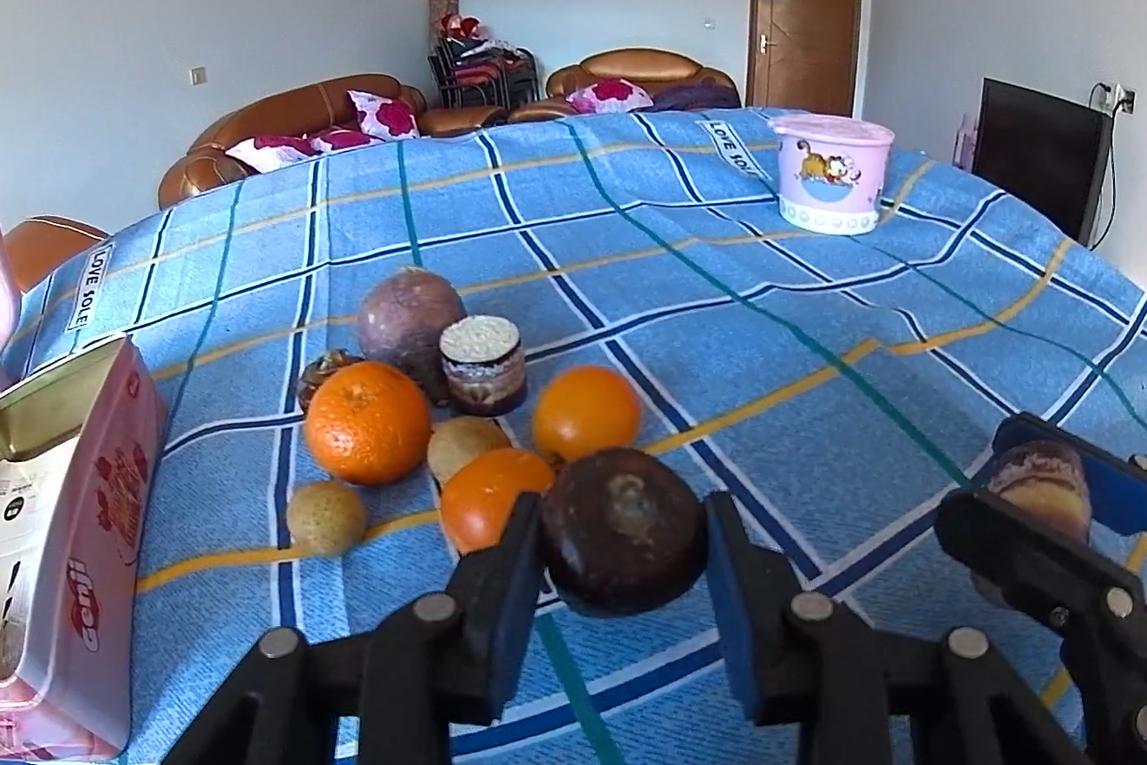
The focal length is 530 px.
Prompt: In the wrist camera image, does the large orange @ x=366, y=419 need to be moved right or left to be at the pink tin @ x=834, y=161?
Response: right

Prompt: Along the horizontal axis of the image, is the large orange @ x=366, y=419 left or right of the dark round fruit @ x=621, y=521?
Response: left

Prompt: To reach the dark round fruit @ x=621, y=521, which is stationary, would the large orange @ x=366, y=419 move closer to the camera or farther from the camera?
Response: closer

